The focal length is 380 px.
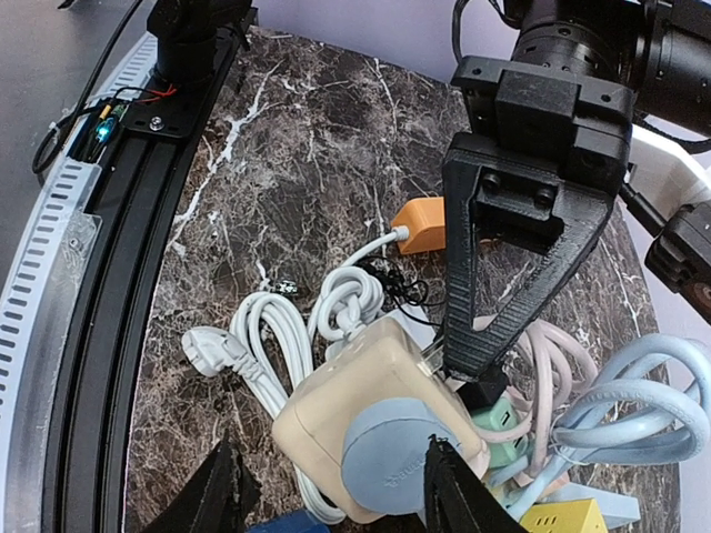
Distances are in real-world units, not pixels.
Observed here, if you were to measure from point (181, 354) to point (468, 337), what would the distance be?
0.203 m

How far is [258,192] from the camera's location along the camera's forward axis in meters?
0.330

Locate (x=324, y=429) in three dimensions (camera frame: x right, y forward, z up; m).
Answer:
(-0.007, 0.116, -0.052)

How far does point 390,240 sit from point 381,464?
246mm

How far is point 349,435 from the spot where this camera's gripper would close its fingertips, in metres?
0.012

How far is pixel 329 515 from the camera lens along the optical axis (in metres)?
0.220

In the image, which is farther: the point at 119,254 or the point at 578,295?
the point at 578,295

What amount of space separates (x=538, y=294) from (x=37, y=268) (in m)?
0.324

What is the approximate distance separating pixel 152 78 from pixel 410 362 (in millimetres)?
390

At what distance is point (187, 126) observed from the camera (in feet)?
1.066

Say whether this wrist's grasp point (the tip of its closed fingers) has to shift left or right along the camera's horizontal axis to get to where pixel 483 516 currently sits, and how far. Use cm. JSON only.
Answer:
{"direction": "right", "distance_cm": 2.6}

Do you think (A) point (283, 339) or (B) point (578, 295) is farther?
(B) point (578, 295)

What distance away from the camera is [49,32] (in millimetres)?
330

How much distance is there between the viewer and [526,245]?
0.144 meters

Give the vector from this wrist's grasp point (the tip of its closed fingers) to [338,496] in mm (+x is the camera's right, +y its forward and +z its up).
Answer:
(-3, 19, -26)

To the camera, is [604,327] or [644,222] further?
[604,327]

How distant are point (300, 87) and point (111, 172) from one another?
0.239 metres

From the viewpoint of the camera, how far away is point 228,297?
0.917ft

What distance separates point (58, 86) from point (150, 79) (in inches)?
4.43

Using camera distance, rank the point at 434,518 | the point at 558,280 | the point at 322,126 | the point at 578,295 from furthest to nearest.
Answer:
the point at 578,295 → the point at 322,126 → the point at 558,280 → the point at 434,518

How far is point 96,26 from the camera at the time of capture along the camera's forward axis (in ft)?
1.182

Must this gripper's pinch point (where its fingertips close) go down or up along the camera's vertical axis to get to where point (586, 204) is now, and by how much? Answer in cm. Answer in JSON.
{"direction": "up", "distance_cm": 7.3}

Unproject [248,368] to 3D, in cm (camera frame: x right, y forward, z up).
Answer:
(-6.1, 23.1, -6.4)

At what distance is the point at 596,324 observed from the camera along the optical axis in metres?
0.416

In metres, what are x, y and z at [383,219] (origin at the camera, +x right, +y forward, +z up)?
(0.038, 0.366, 0.046)

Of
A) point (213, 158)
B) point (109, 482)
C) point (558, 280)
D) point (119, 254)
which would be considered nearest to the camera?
point (558, 280)

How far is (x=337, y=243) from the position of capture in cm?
33.5
